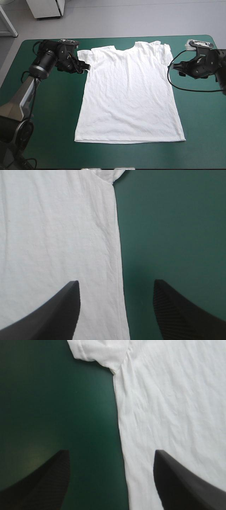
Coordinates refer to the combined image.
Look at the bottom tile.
How far off is the sleeve seen at [98, 350] from whoever took this picture in mm?
Seen from the camera, the sleeve seen at [98, 350] lies at a depth of 265 millimeters.
Let me know the depth of pixel [208, 447]. I need it in mm.
The camera is separated from pixel [208, 447] by 272 millimeters.
how far away is pixel [215, 386] from the camera in this shot
I need it in mm.
The camera is separated from pixel [215, 386] by 280 millimeters.
How far into the scene is pixel [143, 456], counting from the camera in mm?
Pixel [143, 456] appears at a camera distance of 264 millimeters.
I'd like the distance from the camera to pixel [39, 368]. I need it in mm.
The distance between the camera and pixel [39, 368] comes out to 279 millimeters.
Please estimate how far pixel [90, 422] lies from pixel [39, 368]. I need it in mm.
The segment joining pixel [90, 422] and pixel [39, 368] has a length of 118 millimeters.
I need the actual distance from pixel [47, 405] to the sleeve seen at [98, 350], not the on-screen one. I need it in mm.
A straight line from pixel [47, 405] to the sleeve seen at [98, 350] would be 116 millimeters long.
what is distance of pixel [81, 451] to the camera
I need it in mm.
Pixel [81, 451] is at a depth of 273 millimeters.
